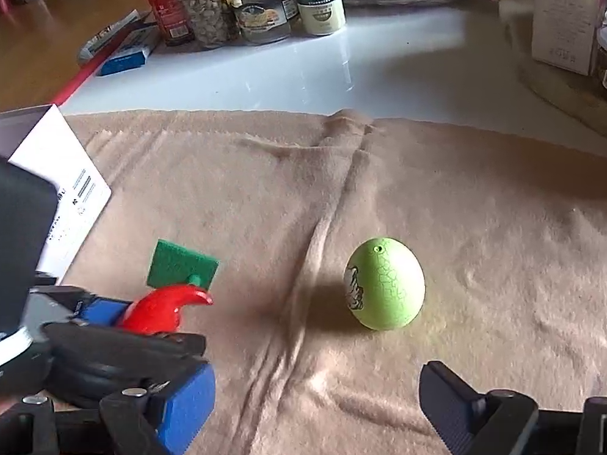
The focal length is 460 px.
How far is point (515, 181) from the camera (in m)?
0.334
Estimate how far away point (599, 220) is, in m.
0.298
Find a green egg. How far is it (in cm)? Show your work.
Position in the image: (385, 284)
Opposite edges: (345, 289), (424, 277)
Span in pixels = sqrt((424 - 345)^2 + (289 - 277)^2) = 80 px
Actual span ≈ 4.6 cm
Distance = focal length * actual span / span in pixels = 460 * 4.6 / 80 = 26.4 cm
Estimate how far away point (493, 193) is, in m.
0.331
